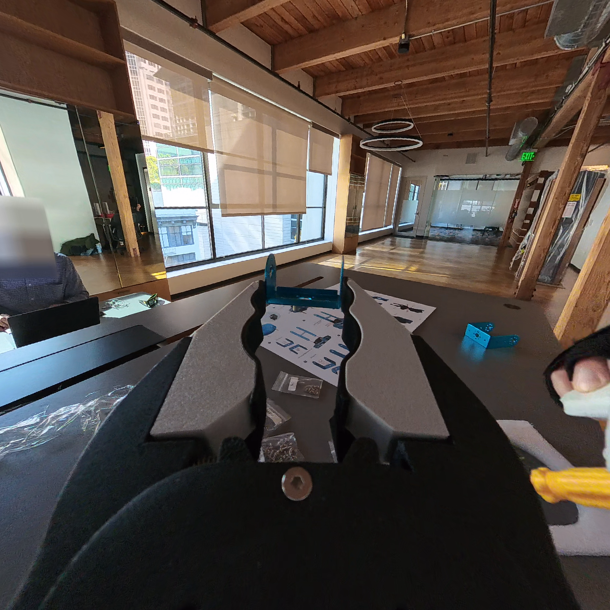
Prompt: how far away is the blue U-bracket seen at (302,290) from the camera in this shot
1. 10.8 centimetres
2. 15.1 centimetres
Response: 2

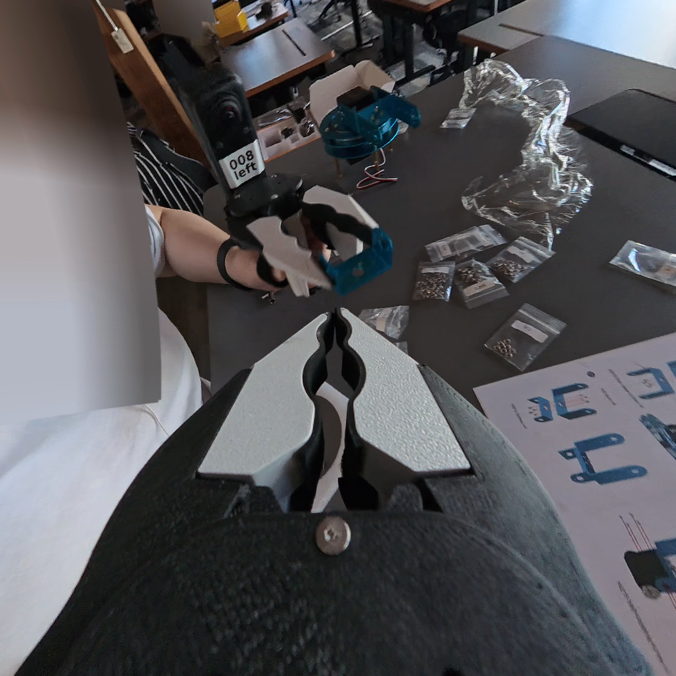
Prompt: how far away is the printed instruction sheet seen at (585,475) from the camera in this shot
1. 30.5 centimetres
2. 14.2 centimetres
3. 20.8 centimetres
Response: 3

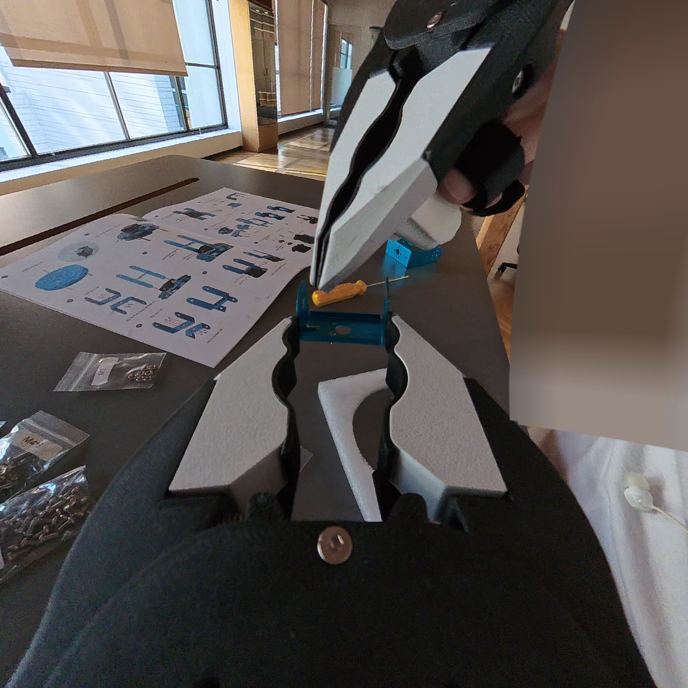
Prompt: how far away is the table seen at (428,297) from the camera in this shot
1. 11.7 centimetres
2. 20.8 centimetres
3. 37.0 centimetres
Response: 3

